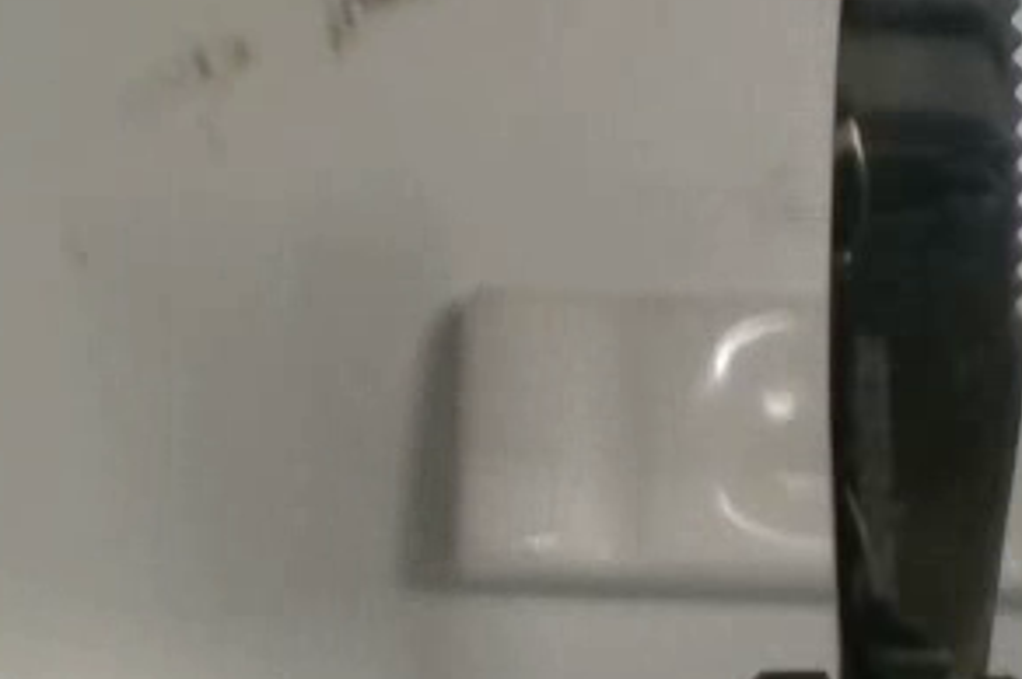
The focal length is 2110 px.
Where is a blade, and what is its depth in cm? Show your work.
Location: (936, 309)
Edges: (834, 159), (1020, 159)
Apparent span = 1020 − 834 = 186 px
True span ≈ 1.5 cm
Depth = focal length × true span / apparent span = 2110 × 1.5 / 186 = 17.0 cm
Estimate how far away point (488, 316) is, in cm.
29.9
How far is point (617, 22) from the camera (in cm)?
31.3
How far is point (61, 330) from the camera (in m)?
0.304
